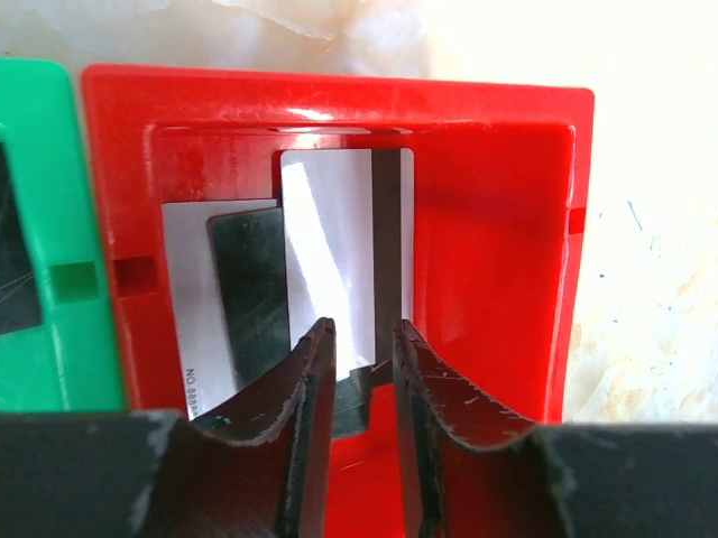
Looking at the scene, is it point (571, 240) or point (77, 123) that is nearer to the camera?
point (77, 123)

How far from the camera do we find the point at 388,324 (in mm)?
195

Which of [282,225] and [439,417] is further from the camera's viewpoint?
[282,225]

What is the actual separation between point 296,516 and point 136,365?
3.9 cm

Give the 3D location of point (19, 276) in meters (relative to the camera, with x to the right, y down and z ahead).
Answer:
(-0.095, 0.002, 0.136)

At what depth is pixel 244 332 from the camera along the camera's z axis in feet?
0.554

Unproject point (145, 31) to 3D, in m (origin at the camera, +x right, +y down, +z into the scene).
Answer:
(-0.063, -0.070, 0.143)

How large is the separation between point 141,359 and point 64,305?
0.052ft

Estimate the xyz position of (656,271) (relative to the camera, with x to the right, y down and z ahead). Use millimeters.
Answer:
(178, 2, 285)

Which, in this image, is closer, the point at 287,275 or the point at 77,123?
the point at 77,123

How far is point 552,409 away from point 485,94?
0.331 feet

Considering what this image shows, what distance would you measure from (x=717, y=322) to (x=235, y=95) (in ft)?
1.224

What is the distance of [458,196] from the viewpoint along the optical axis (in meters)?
0.169

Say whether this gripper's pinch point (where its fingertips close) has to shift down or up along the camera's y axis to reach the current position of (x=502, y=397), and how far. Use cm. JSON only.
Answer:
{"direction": "down", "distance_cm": 2.5}

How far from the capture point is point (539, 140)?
13.3 cm

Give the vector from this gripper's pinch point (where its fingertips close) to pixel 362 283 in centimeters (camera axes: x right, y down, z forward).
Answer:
(0.0, -1.4, 3.6)

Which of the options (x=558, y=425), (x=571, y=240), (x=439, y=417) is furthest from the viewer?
(x=571, y=240)

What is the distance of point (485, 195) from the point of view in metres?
0.157

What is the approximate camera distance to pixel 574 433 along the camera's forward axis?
33mm

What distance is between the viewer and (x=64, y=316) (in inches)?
3.17

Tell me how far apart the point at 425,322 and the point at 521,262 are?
6.2cm

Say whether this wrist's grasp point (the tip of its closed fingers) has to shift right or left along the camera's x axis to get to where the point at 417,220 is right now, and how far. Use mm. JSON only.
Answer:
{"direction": "right", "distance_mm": 22}

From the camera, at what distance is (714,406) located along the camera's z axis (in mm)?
358

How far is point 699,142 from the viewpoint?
0.898 ft

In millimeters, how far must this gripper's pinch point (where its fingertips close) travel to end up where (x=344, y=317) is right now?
37

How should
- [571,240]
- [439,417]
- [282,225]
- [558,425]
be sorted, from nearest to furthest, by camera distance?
[558,425]
[439,417]
[571,240]
[282,225]

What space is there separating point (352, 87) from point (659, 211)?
0.248 m
